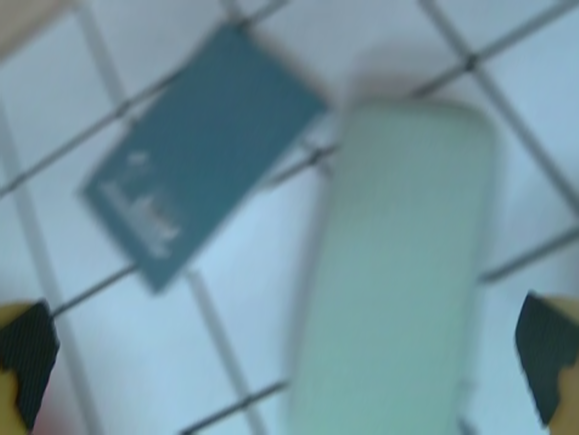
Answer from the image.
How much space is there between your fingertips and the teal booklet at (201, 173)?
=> 19.9 cm.
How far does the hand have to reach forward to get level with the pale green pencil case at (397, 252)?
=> 10.2 cm.
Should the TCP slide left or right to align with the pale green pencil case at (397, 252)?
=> Right.
